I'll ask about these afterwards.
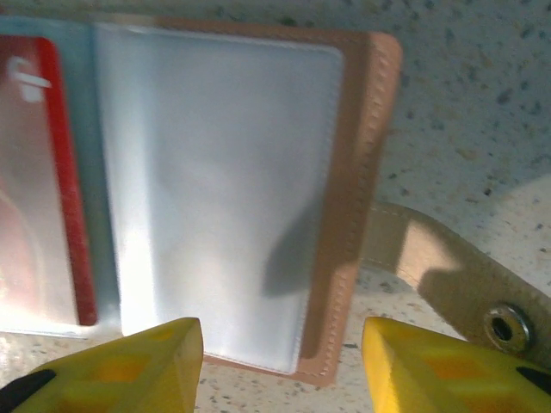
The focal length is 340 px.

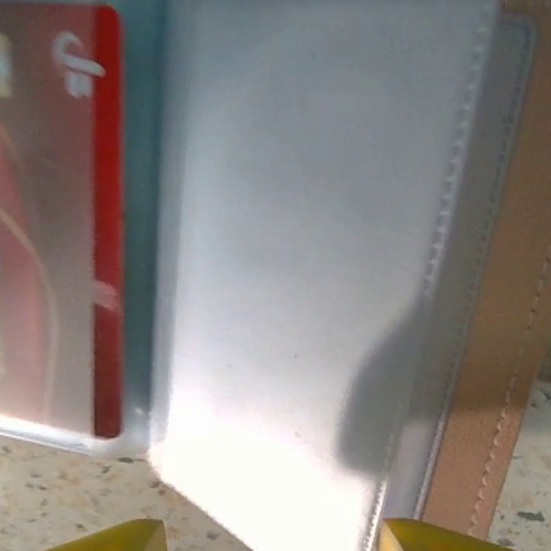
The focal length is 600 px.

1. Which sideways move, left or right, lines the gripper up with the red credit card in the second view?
Left.
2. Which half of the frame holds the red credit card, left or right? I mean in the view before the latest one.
Left.
